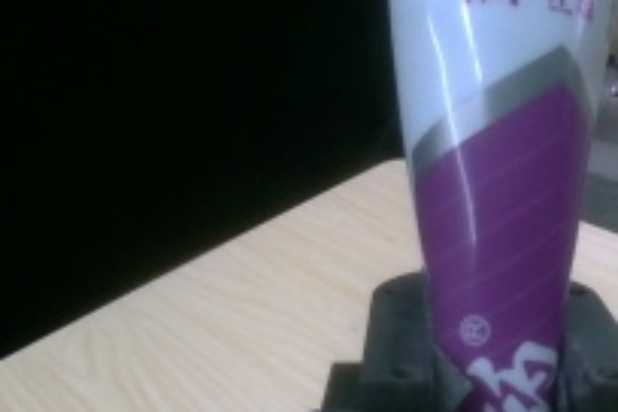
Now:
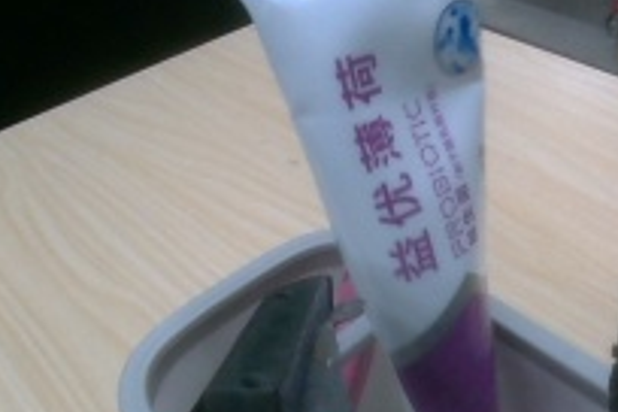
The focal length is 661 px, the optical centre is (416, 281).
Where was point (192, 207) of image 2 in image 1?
[271, 372]
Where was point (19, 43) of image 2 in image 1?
[123, 225]
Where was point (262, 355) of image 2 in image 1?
on the gripper
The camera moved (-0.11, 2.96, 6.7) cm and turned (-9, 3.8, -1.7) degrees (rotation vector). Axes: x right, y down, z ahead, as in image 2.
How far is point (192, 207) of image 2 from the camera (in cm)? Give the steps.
In image 1: (271, 372)
Lens distortion: small
Without the rotation = (271, 372) rotated by (9, -3.8, 1.7) degrees = (225, 263)
Disparity in y = 263 - 207 = 56 px
Pixels from centre = 263 - 281 = -18 px
Depth = (focal length * move down - pixels from centre * move ahead) / disparity = (661 * 2.96 - (-18) * 6.7) / 56 = (1956.56 - (-120.6)) / 56 = 2077.16 / 56 = 37.1 cm
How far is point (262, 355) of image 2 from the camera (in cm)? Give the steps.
In image 1: it moves with the camera, so can't triangulate
Depth ~ 8.0 cm
